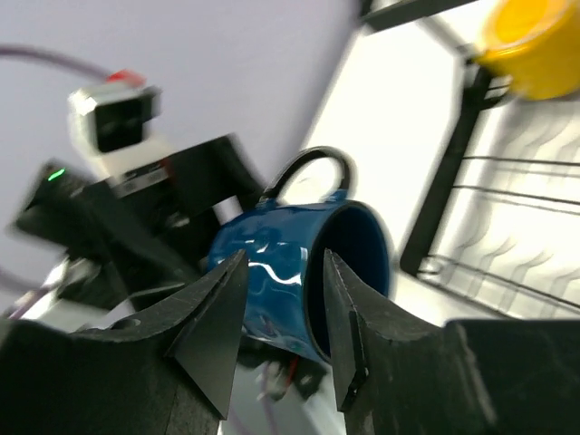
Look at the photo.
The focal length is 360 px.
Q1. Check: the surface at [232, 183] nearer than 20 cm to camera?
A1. no

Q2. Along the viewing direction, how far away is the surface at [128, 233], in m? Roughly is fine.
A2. around 0.22 m

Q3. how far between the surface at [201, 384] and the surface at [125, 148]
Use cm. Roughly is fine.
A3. around 23 cm

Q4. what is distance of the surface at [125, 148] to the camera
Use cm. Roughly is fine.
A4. around 27 cm

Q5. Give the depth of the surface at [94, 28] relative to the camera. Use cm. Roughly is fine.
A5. around 60 cm

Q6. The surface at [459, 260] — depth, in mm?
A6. around 426 mm

